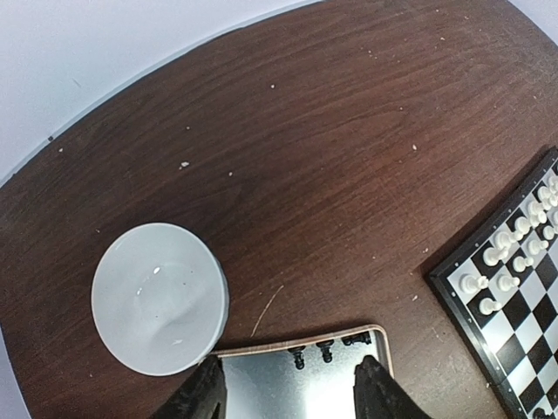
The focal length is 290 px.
Prompt: Along the viewing direction, how far away is the spot at (x=302, y=367), in cm?
Response: 23.4cm

Prompt: Give me the range from the camera to the spot at (x=473, y=100). (Unit: cm)
Response: 31.4cm

Prompt: How long would a straight line from the spot at (x=473, y=100) to the spot at (x=264, y=332) be, in cm?
Response: 37.6cm

Prompt: Give me the depth of the spot at (x=264, y=332). (Unit: cm)
Response: 25.1cm

Prompt: Give the 3D distance separating the spot at (x=462, y=209) and the spot at (x=248, y=281). (Unit: cm)
Response: 23.2cm

